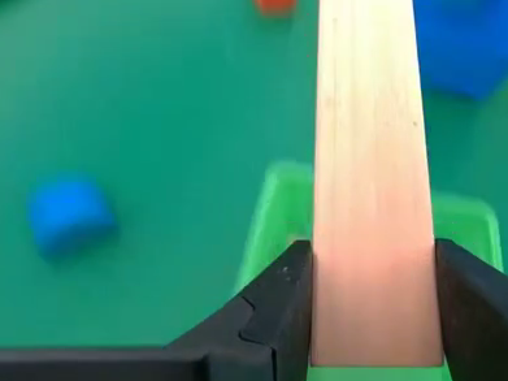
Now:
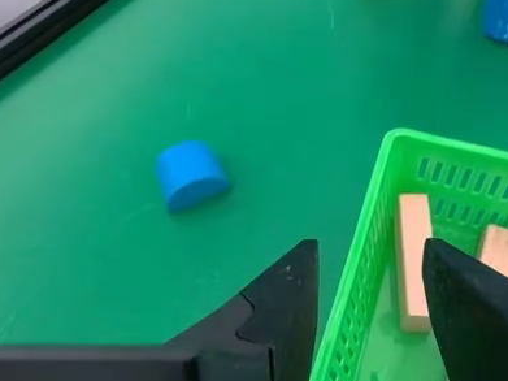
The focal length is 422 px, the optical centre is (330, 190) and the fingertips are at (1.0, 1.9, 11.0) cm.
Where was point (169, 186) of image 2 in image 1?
[43, 225]
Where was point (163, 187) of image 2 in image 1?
[35, 227]
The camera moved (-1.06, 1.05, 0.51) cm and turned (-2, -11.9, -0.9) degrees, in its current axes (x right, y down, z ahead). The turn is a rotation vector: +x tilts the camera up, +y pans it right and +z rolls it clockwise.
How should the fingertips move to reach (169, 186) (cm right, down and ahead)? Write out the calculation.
In image 1: (43, 225)
Lens distortion: small
Corrected for the turn = (43, 225) rotated by (2, 11.9, 0.9) degrees = (157, 204)
Parallax in y = 204 − 186 = 18 px
Pixels from centre = 204 − 190 = 14 px
Depth = (focal length × move down − pixels from centre × move ahead) ÷ parallax = (422 × 1.05 − 14 × 0.51) ÷ 18 = (443.1 − 7.14) ÷ 18 = 435.96 ÷ 18 = 24.2 cm
Right of the camera = (x − centre x) × depth ÷ focal length = (169 − 330) × 24.2 ÷ 422 = -9.2 cm
Down from the camera = (y − centre y) × depth ÷ focal length = (186 − 190) × 24.2 ÷ 422 = -0.2 cm
From the fingertips = (right, down, depth) − fingertips = (-9.2, -0.2, 24.2) − (1.0, 1.9, 11.0) = (-10.2, -2.1, 13.2) cm
Is that point where the fingertips would close? no
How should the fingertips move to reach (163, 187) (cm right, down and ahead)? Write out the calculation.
In image 1: (35, 227)
Lens distortion: small
Corrected for the turn = (35, 227) rotated by (2, 11.9, 0.9) degrees = (150, 205)
Parallax in y = 205 − 187 = 18 px
Pixels from centre = 205 − 190 = 15 px
Depth = (focal length × move down − pixels from centre × move ahead) ÷ parallax = (422 × 1.05 − 15 × 0.51) ÷ 18 = (443.1 − 7.65) ÷ 18 = 435.45 ÷ 18 = 24.2 cm
Right of the camera = (x − centre x) × depth ÷ focal length = (163 − 330) × 24.2 ÷ 422 = -9.6 cm
Down from the camera = (y − centre y) × depth ÷ focal length = (187 − 190) × 24.2 ÷ 422 = -0.2 cm
From the fingertips = (right, down, depth) − fingertips = (-9.6, -0.2, 24.2) − (1.0, 1.9, 11.0) = (-10.6, -2.1, 13.2) cm
Is that point where the fingertips would close? no
